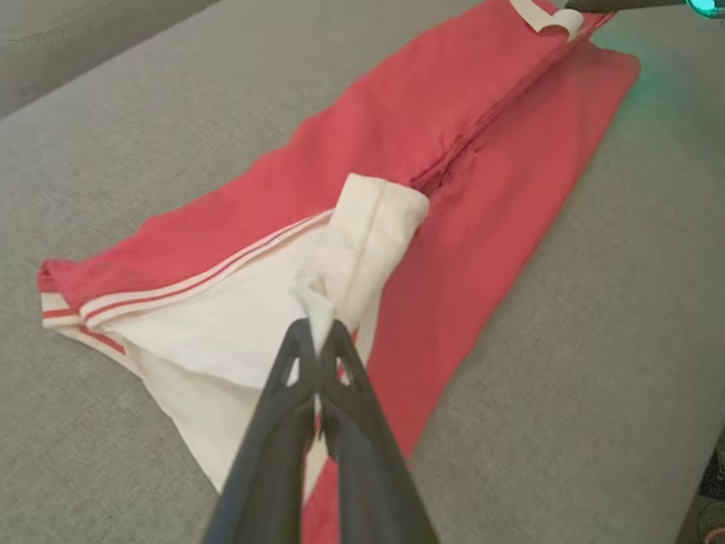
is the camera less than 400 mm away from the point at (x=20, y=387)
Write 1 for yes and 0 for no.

1

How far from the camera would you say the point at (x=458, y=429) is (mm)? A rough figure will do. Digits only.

203

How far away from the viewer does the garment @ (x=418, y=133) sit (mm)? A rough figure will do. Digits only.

263

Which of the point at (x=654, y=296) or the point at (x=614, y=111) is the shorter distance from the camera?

point at (x=654, y=296)

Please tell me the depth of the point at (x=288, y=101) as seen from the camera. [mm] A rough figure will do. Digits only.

284

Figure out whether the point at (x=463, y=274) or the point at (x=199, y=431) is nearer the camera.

point at (x=199, y=431)

